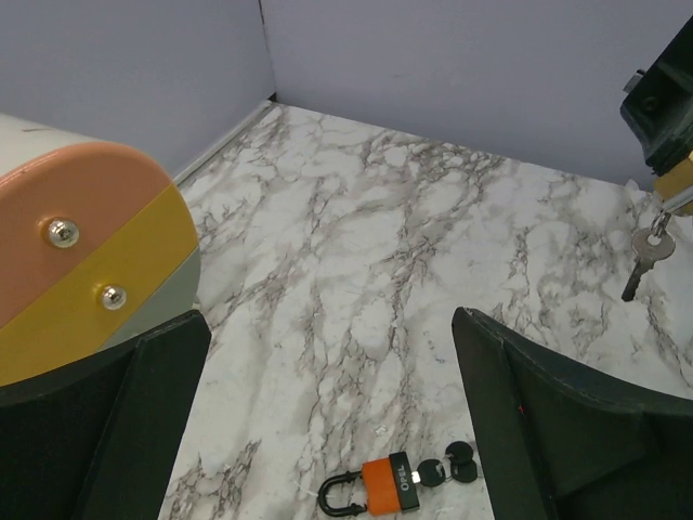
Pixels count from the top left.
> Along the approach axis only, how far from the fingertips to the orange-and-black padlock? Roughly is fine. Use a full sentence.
In the pointing direction, the distance still to close between the jaws and the orange-and-black padlock is 1 cm.
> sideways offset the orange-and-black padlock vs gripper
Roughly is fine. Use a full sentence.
The horizontal offset in the image from the tool tip to the orange-and-black padlock is 4 cm to the right.
